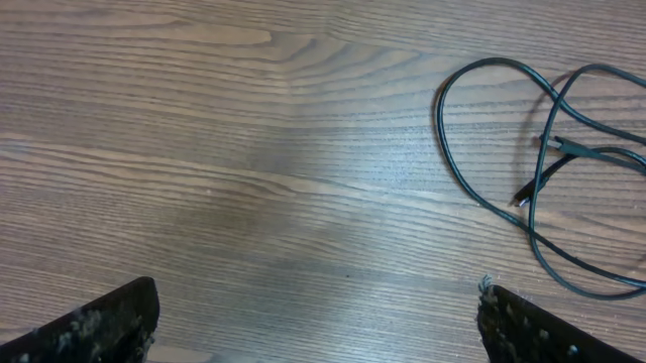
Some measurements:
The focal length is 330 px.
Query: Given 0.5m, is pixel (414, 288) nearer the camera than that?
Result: Yes
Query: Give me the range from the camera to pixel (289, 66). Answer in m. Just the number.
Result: 0.285
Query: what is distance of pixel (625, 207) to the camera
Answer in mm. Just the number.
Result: 280
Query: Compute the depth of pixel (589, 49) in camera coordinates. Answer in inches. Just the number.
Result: 11.1
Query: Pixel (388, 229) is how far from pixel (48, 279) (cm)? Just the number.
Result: 30.0
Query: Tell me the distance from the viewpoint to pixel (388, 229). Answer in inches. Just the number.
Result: 11.1
